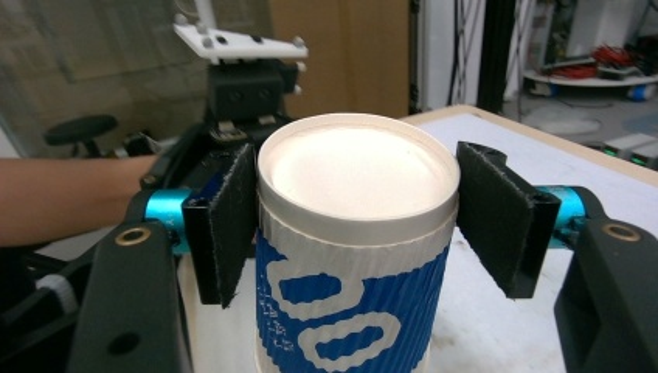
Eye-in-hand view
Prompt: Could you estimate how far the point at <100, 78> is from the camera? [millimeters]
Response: Approx. 1841 mm.

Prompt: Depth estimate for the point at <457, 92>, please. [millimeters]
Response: Approx. 1275 mm.

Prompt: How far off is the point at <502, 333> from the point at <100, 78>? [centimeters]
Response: Approx. 222.6 cm.

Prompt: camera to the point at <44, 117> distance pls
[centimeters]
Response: Approx. 184.2 cm.

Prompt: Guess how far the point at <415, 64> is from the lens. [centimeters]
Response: Approx. 198.0 cm.

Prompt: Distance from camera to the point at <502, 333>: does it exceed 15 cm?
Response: Yes.

